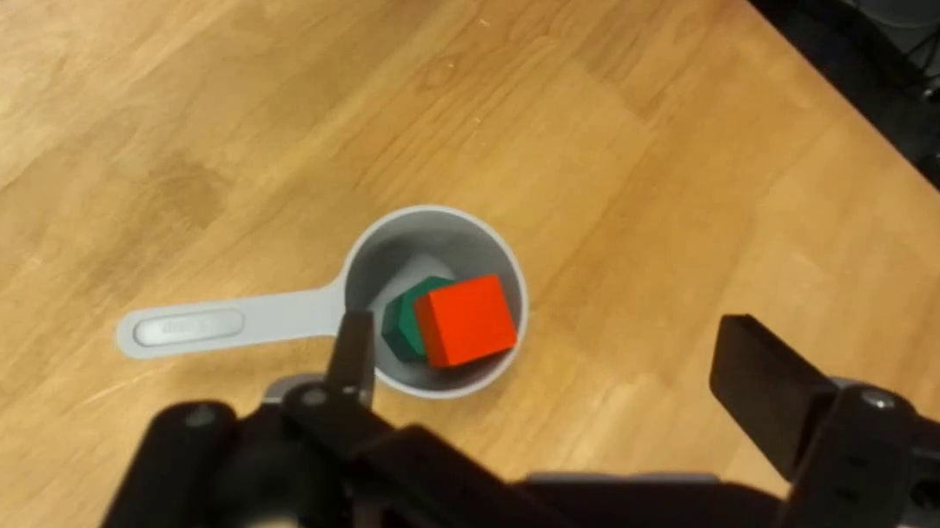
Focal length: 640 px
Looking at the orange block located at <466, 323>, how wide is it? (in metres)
The width across the orange block located at <466, 323> works out to 0.040 metres.
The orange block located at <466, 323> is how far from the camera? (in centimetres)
In this image, the depth of the orange block located at <466, 323> is roughly 27.0 centimetres.
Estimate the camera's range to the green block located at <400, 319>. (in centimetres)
The distance from the camera to the green block located at <400, 319> is 29.1 centimetres.
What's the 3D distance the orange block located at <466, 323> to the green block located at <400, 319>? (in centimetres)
The 3D distance between the orange block located at <466, 323> and the green block located at <400, 319> comes to 3.5 centimetres.
